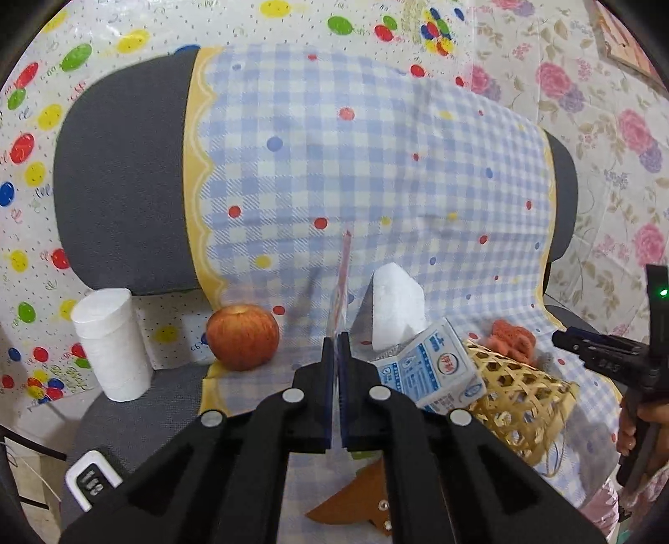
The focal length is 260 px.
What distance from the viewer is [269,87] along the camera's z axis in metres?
0.193

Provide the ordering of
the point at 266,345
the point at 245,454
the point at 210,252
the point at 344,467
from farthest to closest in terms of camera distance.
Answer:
1. the point at 266,345
2. the point at 210,252
3. the point at 344,467
4. the point at 245,454

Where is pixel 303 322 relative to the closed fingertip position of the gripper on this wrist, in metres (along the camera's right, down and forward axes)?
(-0.038, 0.016, 0.190)

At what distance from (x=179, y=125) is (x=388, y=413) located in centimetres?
27.1

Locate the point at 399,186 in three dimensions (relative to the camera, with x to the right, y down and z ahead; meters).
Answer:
(0.072, -0.104, 0.259)

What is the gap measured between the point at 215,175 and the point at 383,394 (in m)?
0.223

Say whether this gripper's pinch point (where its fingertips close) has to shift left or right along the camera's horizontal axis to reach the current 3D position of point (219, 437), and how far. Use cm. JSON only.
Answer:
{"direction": "left", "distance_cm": 3.2}

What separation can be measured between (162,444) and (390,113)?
0.399 meters

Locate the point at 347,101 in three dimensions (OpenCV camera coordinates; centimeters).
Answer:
(1.4, -18.2, 21.3)

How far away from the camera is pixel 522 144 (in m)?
0.297

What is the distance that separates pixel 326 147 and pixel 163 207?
0.166m

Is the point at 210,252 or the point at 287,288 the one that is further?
the point at 287,288

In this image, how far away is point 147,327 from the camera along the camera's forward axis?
0.376m

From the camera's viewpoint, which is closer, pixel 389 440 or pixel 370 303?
pixel 389 440

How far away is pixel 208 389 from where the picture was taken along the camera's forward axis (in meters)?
0.230

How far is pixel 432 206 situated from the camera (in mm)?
292

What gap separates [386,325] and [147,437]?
0.875 feet

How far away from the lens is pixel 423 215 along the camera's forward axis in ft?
0.962

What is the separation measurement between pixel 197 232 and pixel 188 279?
0.053m

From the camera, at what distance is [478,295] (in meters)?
0.380

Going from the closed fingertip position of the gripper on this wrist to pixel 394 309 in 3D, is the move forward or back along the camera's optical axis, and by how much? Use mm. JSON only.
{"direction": "forward", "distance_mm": 127}

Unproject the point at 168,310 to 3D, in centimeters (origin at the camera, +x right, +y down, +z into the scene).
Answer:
(-29.1, 4.9, 38.6)

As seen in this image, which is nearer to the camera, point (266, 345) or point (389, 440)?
point (389, 440)

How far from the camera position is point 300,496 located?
0.149 meters

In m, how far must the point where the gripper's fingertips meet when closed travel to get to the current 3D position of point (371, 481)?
0.118

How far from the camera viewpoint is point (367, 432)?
0.066 metres

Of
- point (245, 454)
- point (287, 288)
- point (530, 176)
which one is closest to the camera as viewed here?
point (245, 454)
